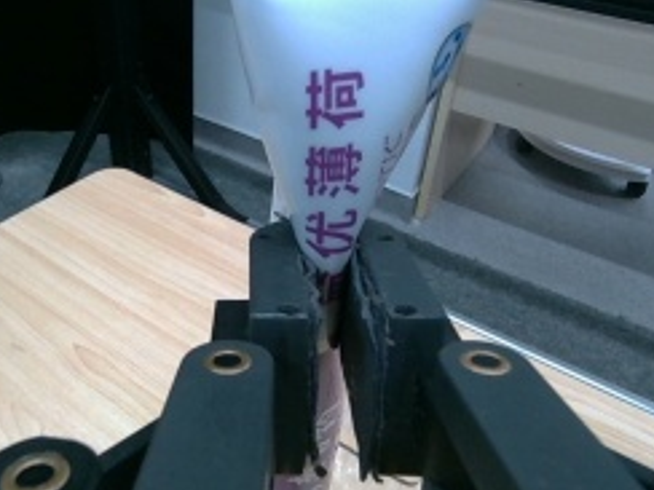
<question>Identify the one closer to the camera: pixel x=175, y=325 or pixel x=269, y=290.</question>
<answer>Pixel x=269, y=290</answer>
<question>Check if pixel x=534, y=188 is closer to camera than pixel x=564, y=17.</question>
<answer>No</answer>
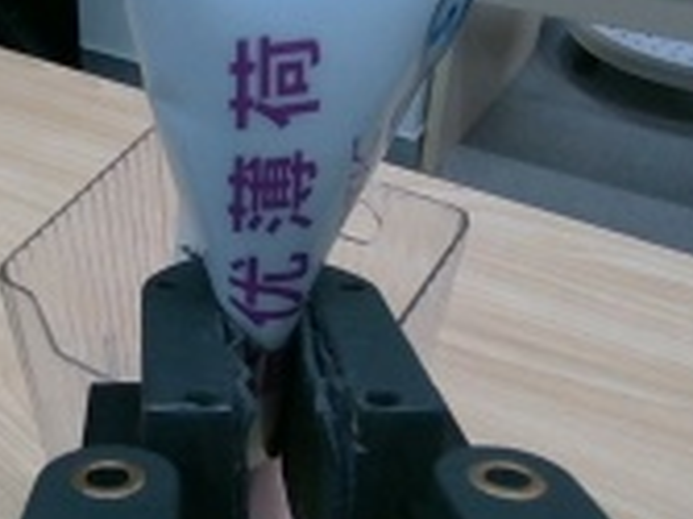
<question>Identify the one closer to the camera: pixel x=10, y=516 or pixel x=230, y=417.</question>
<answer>Pixel x=230, y=417</answer>
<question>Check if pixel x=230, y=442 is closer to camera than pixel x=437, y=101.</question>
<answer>Yes</answer>
